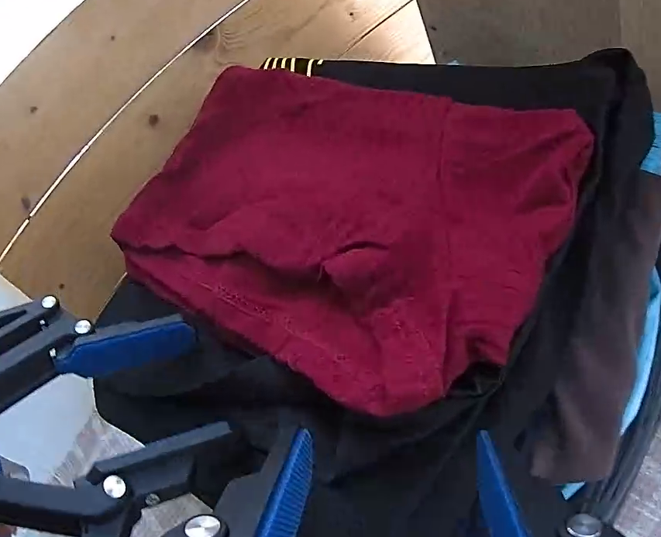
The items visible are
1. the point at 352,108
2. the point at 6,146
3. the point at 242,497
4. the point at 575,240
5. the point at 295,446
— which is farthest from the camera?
the point at 6,146

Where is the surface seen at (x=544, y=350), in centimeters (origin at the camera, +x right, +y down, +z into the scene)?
(7.6, 2.9, 15.9)

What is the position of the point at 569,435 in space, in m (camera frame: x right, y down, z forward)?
(0.091, 0.063, 0.161)

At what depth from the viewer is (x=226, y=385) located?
0.175m

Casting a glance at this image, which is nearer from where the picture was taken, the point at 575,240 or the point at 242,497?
the point at 242,497

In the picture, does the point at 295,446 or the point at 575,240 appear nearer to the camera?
the point at 295,446

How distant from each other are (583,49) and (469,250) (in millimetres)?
224

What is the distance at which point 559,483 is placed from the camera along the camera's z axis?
0.157 m

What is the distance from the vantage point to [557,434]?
0.530 feet

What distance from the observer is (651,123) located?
0.180 meters

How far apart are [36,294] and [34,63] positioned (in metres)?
0.172

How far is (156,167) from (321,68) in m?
0.144

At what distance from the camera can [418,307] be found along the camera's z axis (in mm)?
150

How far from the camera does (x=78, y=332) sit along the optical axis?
0.178 meters

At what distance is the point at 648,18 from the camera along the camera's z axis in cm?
21.9

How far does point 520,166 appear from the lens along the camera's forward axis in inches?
6.57

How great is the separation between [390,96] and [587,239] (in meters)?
0.114

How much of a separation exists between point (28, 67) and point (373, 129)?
26.6cm

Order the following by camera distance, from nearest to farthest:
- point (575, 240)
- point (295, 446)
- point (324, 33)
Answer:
point (295, 446) < point (575, 240) < point (324, 33)

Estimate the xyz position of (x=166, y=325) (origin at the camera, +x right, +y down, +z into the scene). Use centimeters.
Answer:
(-6.8, 2.2, 19.0)

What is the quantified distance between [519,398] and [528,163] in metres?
0.086

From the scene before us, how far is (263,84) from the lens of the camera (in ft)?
0.865
